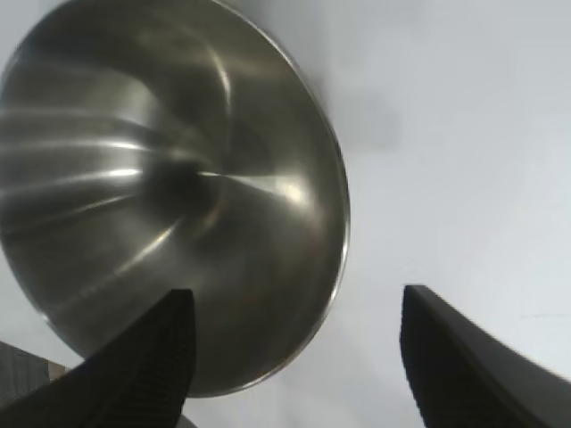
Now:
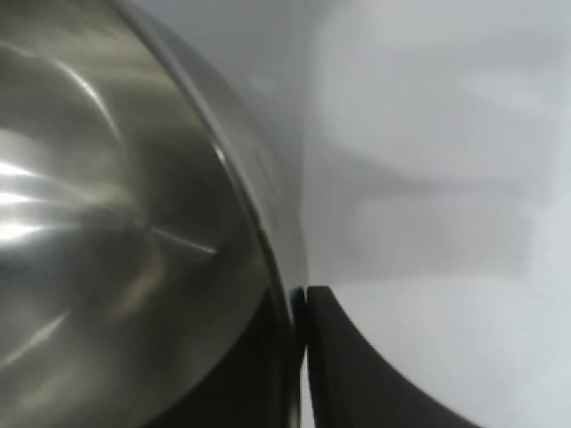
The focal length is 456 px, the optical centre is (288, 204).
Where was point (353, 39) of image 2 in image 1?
out of view
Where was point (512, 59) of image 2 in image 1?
out of view
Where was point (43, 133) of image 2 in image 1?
out of view
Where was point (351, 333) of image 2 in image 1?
on the gripper
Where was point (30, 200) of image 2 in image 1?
out of view
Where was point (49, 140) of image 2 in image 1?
out of view
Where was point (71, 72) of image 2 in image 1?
out of view
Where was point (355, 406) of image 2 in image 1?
on the gripper
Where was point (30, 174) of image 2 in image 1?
out of view
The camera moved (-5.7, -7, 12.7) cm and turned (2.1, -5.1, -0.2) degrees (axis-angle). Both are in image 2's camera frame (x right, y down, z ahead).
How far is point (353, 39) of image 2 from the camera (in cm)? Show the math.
In image 1: out of view, so can't triangulate
Depth by eye ≈ 14.5 cm
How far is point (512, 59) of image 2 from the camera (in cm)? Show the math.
In image 1: out of view, so can't triangulate
Depth by eye ≈ 13.0 cm
